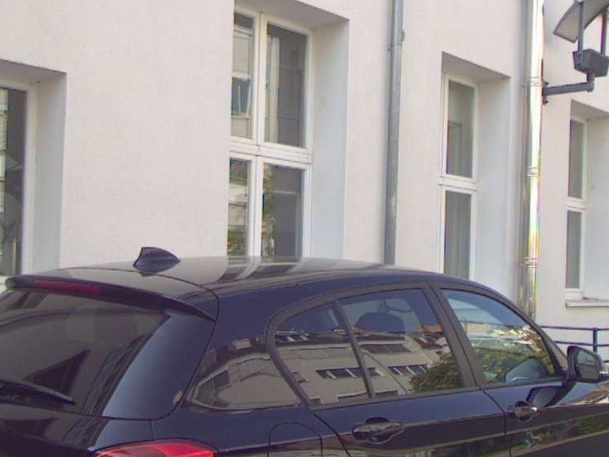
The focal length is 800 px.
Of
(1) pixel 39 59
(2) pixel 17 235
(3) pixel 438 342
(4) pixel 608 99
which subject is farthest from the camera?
(4) pixel 608 99

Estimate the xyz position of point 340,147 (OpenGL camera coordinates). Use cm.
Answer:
(30, 68, -714)

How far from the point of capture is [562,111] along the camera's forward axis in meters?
11.0

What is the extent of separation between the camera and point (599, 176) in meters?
11.3

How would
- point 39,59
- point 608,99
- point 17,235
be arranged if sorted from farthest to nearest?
point 608,99 > point 17,235 > point 39,59

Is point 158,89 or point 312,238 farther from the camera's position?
point 312,238

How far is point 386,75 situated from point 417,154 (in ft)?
3.02

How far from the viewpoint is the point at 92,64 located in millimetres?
5207

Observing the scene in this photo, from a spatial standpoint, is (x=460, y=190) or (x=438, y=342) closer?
(x=438, y=342)

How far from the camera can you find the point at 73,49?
508 cm

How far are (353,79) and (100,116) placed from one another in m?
2.73

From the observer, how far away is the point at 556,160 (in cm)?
1010

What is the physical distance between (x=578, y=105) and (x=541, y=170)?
1.76m

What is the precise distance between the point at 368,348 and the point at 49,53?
303cm

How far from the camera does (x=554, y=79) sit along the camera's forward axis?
388 inches

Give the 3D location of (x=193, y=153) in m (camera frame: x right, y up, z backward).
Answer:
(-0.83, 0.53, -5.85)

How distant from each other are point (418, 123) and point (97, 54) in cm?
366

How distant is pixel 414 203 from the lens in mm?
7928

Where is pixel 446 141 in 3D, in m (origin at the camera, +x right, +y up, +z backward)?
(1.62, 0.97, -9.59)

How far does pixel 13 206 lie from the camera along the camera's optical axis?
5221 mm

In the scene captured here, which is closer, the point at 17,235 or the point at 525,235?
the point at 17,235

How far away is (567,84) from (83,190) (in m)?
6.27

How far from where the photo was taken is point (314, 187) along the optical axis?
727cm
